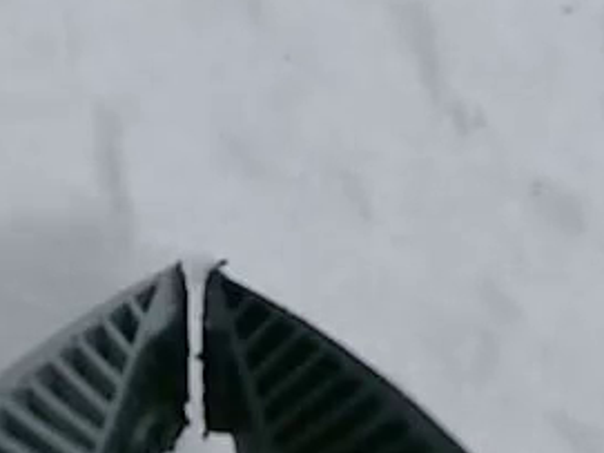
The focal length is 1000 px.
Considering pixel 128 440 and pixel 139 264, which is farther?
pixel 139 264

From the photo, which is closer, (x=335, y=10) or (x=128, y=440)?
(x=128, y=440)

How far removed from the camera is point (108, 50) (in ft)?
0.432

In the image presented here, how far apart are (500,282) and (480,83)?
0.088 feet

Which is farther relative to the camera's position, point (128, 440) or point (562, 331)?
point (562, 331)

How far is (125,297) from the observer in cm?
11.7

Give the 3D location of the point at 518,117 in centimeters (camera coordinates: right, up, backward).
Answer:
(2.9, 1.5, -13.7)

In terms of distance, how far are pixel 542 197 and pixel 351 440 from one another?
54 millimetres

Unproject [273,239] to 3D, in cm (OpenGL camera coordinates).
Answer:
(-0.4, -0.2, -13.6)

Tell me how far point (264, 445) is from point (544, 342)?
0.055 m

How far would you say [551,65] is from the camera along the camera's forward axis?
0.137m

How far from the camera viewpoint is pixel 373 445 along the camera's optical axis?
9.8cm

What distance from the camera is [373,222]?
0.137 meters

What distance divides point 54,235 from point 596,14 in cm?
7.9

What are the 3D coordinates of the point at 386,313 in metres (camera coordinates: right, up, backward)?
(0.011, -0.012, -0.138)

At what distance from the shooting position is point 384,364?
0.139 meters

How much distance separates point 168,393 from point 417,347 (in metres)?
0.040

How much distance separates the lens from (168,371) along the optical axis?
11.4 centimetres

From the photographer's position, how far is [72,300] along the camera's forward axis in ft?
0.440

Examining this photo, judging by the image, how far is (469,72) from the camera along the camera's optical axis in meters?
0.136
